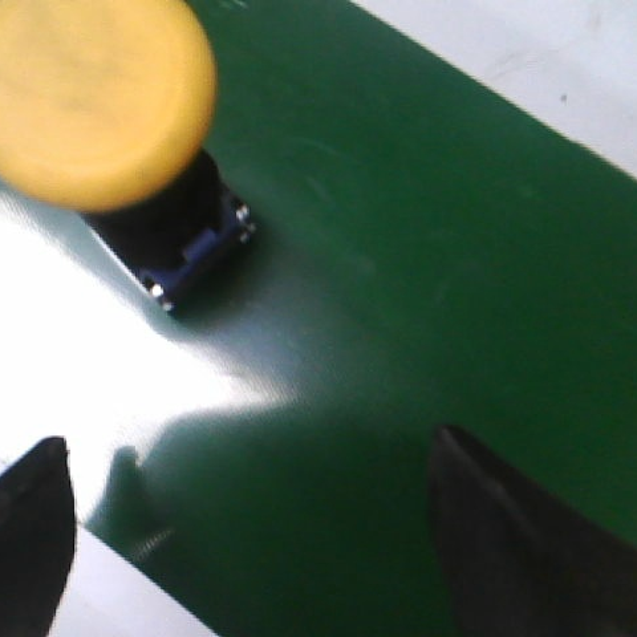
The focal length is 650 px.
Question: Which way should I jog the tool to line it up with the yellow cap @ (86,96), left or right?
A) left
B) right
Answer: A

